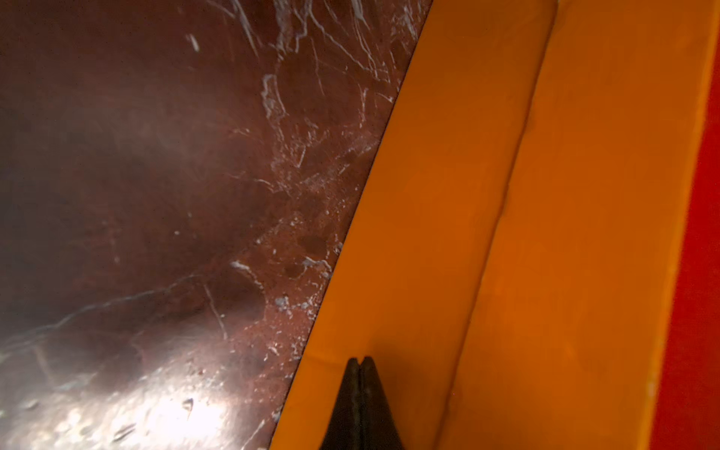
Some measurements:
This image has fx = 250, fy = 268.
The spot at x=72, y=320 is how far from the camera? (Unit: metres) It's about 0.078 m away.
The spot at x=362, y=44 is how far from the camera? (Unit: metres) It's about 0.136 m away.
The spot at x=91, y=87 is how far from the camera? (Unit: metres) It's about 0.075 m away.
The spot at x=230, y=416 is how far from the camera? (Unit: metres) It's about 0.113 m away.
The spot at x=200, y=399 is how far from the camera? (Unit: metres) It's about 0.105 m away.
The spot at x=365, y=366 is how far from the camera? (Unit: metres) It's about 0.086 m away.
